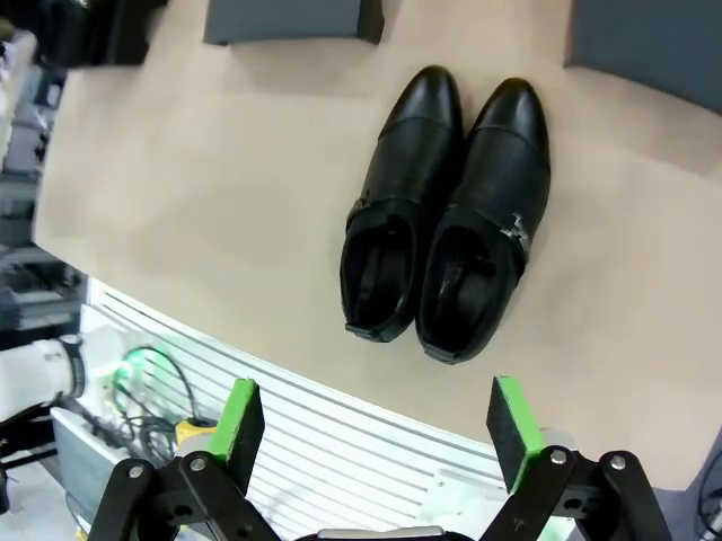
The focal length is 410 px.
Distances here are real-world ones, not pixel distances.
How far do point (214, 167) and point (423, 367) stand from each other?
1.161 ft

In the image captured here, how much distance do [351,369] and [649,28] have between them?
0.462m

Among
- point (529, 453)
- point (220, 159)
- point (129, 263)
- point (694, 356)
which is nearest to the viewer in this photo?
point (529, 453)

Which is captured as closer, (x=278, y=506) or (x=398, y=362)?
(x=398, y=362)

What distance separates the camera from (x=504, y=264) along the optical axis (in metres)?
0.302

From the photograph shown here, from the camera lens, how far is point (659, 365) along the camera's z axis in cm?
33.3

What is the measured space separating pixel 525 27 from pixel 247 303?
45.0 centimetres

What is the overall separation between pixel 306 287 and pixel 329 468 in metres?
0.336

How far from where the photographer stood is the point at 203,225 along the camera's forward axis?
0.501 meters

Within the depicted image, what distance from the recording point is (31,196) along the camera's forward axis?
1.364m

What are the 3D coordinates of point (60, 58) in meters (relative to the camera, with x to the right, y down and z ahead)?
(-0.459, -0.336, 0.436)

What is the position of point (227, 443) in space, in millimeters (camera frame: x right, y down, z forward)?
(-37, 46, 103)

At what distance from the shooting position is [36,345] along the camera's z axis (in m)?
0.584

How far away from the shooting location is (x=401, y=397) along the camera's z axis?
426 mm

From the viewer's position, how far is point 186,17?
20.02 inches

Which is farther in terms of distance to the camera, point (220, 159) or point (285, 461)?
point (285, 461)

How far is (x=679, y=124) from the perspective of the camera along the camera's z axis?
30.8 cm

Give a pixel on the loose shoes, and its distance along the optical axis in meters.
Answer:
(446, 214), 0.301 meters
